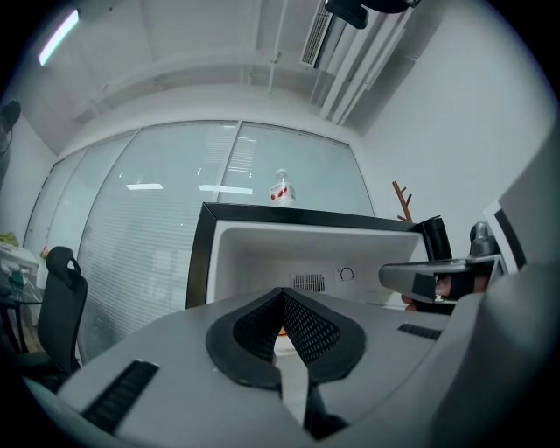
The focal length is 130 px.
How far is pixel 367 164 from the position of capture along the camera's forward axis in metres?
1.096

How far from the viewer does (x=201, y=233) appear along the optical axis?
127mm

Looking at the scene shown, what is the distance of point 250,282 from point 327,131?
1476mm

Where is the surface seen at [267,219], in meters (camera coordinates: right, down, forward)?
(-0.015, -0.004, 0.146)

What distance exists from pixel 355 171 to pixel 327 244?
112.2cm

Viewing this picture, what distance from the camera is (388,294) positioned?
0.834 ft

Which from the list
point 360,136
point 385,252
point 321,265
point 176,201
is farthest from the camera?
point 360,136

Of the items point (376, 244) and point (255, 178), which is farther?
point (255, 178)

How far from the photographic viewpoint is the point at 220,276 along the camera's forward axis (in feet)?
0.418

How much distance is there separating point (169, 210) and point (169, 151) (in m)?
0.509

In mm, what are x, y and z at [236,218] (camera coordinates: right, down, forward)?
(-48, -5, 140)

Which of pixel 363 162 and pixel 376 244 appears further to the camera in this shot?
pixel 363 162

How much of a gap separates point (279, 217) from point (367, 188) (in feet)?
3.667

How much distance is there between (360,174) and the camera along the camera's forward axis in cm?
102.7

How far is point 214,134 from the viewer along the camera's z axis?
84.9 centimetres

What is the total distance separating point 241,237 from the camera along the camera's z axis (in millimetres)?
157

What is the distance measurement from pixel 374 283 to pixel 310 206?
0.554 metres

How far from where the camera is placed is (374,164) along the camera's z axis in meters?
1.120

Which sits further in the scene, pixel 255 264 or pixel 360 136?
pixel 360 136

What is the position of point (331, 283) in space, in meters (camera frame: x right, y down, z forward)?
(0.141, 0.173, 0.340)

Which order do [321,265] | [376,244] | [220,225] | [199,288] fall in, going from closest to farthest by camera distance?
1. [199,288]
2. [220,225]
3. [376,244]
4. [321,265]

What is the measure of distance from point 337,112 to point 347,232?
1663mm

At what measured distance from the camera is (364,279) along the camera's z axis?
348mm
